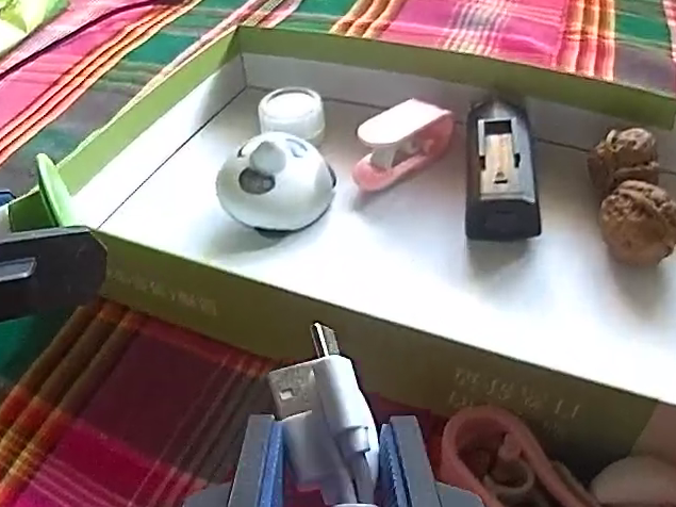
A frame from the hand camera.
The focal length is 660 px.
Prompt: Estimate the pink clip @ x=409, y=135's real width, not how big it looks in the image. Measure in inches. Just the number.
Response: 1.0

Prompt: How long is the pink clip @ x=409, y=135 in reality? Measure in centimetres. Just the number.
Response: 4.3

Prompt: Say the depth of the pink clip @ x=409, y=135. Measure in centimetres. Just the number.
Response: 23.5

